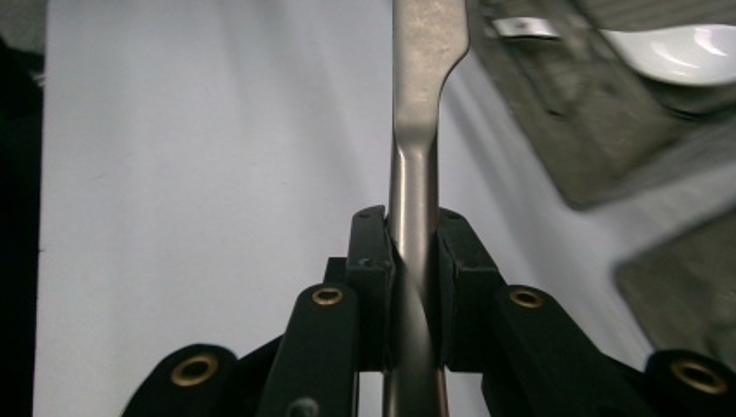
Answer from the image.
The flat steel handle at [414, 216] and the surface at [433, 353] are 3.2 centimeters apart.
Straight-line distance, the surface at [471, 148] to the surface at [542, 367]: 16.1 centimeters.
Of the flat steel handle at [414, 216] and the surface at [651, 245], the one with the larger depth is the surface at [651, 245].
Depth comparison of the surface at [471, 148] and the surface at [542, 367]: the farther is the surface at [471, 148].
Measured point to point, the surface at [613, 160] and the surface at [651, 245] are 5.6 centimeters apart.
